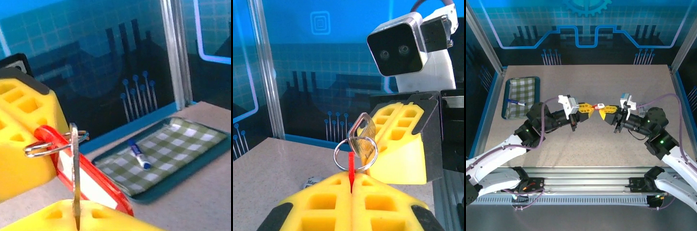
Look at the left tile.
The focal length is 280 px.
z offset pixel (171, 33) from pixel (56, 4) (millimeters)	182
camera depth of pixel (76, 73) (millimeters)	793
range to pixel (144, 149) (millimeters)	747
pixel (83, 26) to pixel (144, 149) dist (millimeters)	367
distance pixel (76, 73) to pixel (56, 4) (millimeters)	193
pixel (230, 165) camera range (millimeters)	643
